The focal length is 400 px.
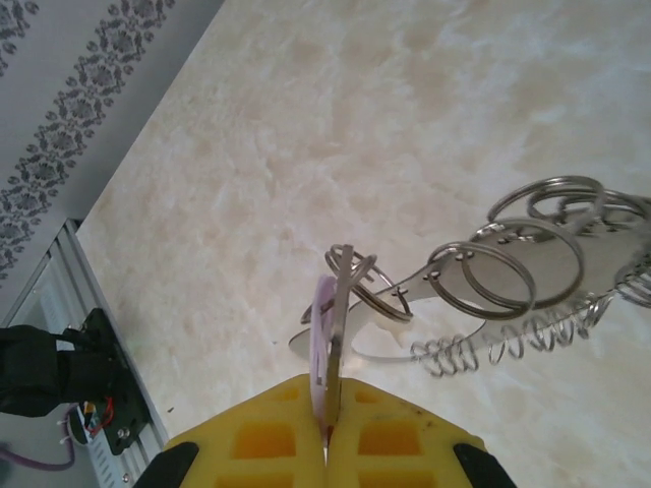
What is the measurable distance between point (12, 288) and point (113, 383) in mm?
365

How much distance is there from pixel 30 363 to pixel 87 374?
0.068m

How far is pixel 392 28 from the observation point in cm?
41.3

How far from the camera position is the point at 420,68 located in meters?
0.383

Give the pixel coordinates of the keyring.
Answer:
[554,269]

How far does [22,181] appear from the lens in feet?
2.012

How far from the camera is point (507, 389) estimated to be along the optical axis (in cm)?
28.3

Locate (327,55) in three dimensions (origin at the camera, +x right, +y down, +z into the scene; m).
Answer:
(0.001, -0.220, 0.453)

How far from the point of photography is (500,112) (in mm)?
332

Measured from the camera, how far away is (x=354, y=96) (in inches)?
16.47

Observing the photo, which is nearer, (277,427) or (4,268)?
(277,427)

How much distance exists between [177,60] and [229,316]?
456 mm

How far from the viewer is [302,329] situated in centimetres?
38.4

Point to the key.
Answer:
(326, 336)

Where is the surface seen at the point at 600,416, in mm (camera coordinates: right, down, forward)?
(175, 107, 252)

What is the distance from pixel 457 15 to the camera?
1.231ft

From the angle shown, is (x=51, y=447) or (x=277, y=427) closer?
(x=277, y=427)

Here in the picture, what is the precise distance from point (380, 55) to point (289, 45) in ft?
0.456

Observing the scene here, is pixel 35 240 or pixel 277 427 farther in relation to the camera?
pixel 35 240
